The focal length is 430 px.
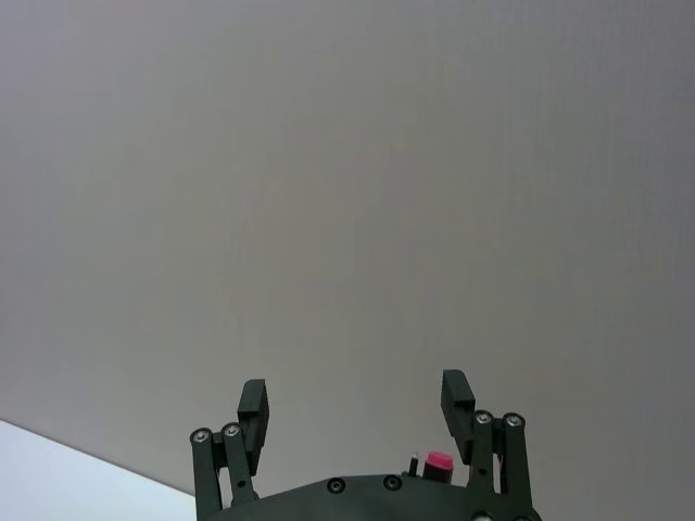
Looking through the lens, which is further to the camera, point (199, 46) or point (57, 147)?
point (57, 147)

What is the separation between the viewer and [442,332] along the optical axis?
251 mm

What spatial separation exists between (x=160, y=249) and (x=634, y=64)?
329 millimetres

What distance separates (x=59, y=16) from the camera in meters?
0.33

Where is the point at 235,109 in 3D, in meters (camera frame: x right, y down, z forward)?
(-0.073, -0.101, 0.282)

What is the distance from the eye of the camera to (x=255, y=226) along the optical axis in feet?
0.97

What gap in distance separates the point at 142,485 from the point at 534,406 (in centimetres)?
37.8

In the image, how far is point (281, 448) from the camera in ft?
1.10

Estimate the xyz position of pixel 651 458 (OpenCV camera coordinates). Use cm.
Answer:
(15.4, 10.0, 21.4)

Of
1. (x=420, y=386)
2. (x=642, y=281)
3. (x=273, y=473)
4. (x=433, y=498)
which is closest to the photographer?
(x=433, y=498)

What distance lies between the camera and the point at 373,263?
0.860ft

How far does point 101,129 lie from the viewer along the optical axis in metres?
0.34

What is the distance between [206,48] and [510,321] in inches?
10.01

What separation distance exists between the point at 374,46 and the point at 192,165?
0.16m

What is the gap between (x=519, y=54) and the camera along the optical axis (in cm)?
20.0

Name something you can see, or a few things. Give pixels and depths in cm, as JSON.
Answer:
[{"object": "bare grey wall", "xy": [327, 195], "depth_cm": 26.6}]

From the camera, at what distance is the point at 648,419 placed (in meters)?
0.21

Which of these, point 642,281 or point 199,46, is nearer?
point 642,281
